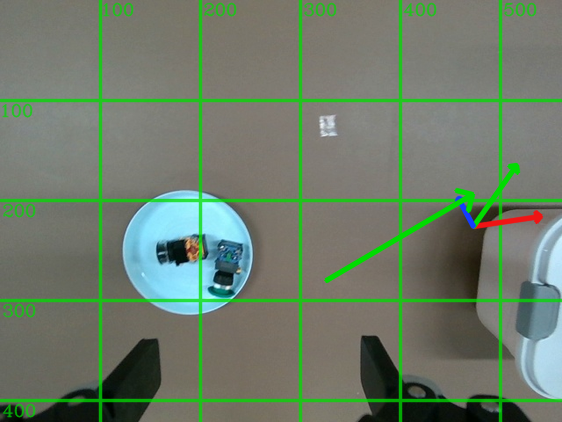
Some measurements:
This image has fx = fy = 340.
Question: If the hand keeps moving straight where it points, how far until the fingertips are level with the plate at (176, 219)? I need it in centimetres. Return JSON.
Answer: {"answer_cm": 34.0}

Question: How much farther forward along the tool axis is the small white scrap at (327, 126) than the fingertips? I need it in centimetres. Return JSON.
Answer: {"answer_cm": 34.0}

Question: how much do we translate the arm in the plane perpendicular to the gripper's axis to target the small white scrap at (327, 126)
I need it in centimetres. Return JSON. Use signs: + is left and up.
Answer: {"left_cm": -7.2, "up_cm": 16.0}

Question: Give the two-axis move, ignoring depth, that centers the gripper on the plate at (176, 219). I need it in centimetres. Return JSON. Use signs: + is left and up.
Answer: {"left_cm": 14.7, "up_cm": 2.6}

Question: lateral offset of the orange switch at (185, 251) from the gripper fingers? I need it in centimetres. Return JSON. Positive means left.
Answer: {"left_cm": 12.8}

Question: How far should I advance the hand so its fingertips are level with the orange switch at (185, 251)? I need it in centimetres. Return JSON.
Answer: {"answer_cm": 31.5}

